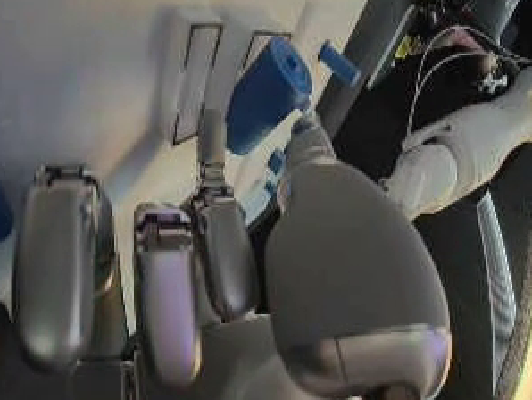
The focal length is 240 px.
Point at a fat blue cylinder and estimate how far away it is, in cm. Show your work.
Location: (279, 83)
Edge pixels: (239, 80), (284, 115)
Span in pixels = √((284 - 239)² + (115 - 80)²) = 57 px
Actual span ≈ 3.0 cm
Distance from the camera = focal length · actual span / span in pixels = 240 · 3.0 / 57 = 12.6 cm
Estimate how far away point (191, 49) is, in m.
0.10
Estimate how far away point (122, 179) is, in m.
0.12
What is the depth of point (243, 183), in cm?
28.6
